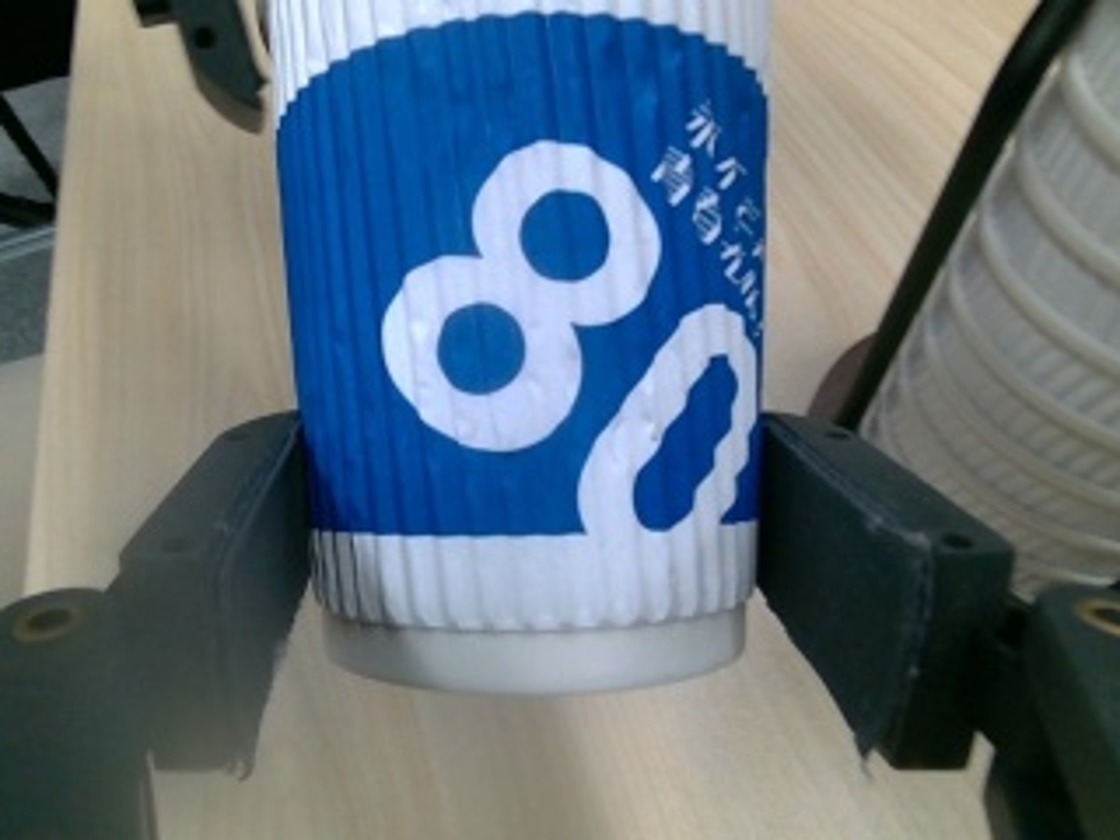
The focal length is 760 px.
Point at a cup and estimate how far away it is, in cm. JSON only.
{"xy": [523, 138], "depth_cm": 6.7}
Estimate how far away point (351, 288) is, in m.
0.074
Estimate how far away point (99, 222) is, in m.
0.313
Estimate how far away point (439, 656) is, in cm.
8.1
